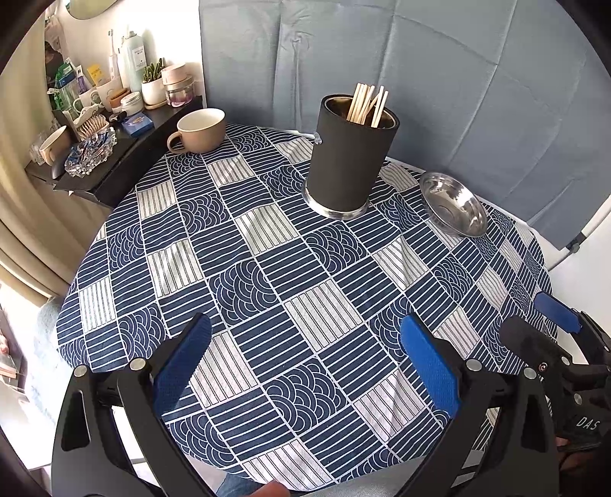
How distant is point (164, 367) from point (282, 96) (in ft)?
1.644

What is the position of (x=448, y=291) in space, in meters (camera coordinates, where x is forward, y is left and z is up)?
(0.318, -0.229, -0.067)

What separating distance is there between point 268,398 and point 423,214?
1.291 ft

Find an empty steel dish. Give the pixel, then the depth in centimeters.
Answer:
(455,205), 41.9 centimeters

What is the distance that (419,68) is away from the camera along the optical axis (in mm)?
284

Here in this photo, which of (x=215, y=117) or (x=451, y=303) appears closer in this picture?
(x=451, y=303)

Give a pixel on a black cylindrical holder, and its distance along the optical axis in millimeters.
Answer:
(349, 157), 276 millimeters

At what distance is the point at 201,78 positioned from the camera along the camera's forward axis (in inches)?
15.81

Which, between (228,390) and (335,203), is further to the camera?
(335,203)

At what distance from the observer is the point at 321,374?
0.242m

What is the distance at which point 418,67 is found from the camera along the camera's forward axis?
0.284m

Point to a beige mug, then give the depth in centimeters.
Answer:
[199, 130], 35.6 centimeters

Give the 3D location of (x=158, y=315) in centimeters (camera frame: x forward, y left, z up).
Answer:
(24.9, 18.5, -8.4)

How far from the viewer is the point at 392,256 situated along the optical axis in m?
0.338

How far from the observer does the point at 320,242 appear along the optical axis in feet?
1.110

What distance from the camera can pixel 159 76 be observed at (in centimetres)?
35.8

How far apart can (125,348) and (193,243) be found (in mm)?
179

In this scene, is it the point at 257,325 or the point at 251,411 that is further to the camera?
the point at 257,325

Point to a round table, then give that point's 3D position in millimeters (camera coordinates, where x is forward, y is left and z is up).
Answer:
(267, 275), at (300, 47, -35)

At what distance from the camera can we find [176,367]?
70 millimetres

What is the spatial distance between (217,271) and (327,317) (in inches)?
6.02
